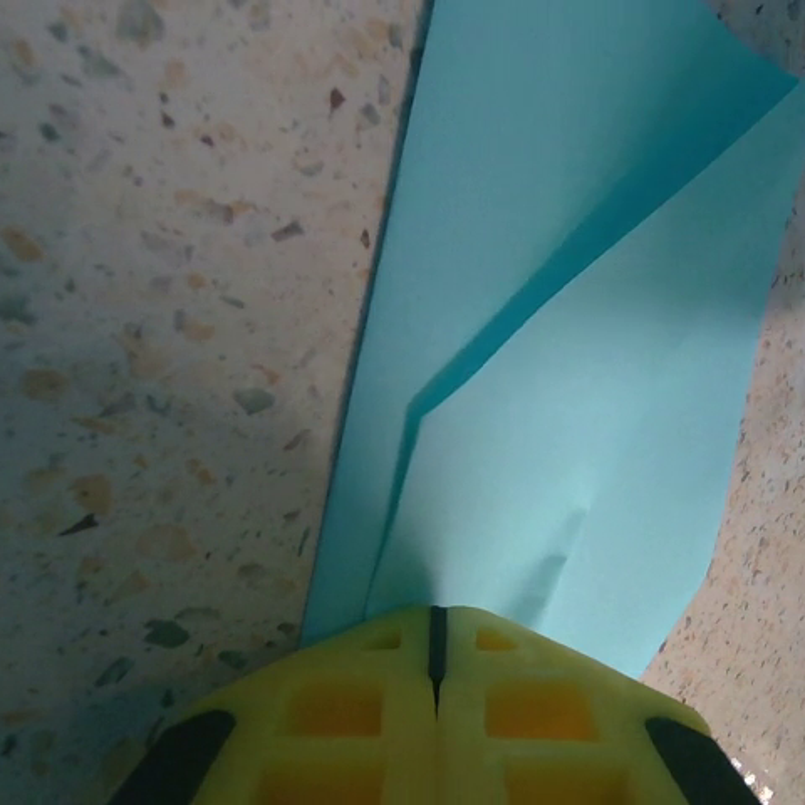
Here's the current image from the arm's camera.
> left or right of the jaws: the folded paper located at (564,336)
Confirmed: right.
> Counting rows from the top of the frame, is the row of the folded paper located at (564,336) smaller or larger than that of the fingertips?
The row number is smaller for the folded paper located at (564,336).
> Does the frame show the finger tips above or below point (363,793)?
The finger tips appear above point (363,793) in the frame.
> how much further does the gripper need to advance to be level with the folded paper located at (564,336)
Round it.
The folded paper located at (564,336) is 0.02 m ahead.
